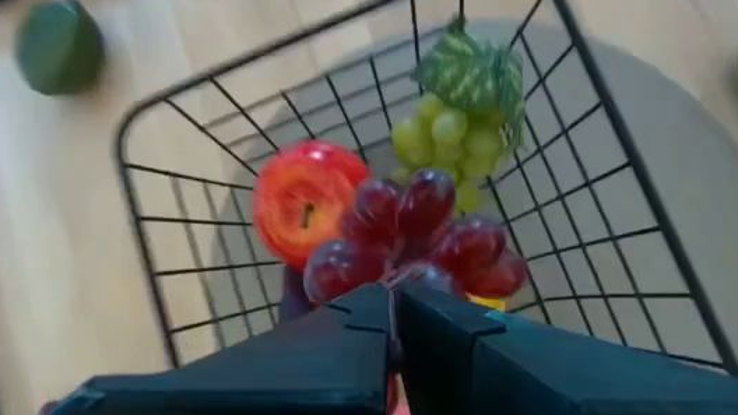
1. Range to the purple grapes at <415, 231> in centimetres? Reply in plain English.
Relative to the camera, the purple grapes at <415, 231> sits at a depth of 12.6 cm.
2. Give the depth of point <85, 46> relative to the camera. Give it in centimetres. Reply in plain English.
In this image, the depth of point <85, 46> is roughly 34.9 cm.
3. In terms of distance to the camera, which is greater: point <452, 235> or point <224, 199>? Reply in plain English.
Between point <452, 235> and point <224, 199>, the greater distance from the camera belongs to point <224, 199>.
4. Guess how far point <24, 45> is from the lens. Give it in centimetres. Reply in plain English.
From where the picture was taken, point <24, 45> is about 33.3 cm away.
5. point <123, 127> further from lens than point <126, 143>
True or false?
False
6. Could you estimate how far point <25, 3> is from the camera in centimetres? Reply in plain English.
Point <25, 3> lies at roughly 39.1 cm from the camera.
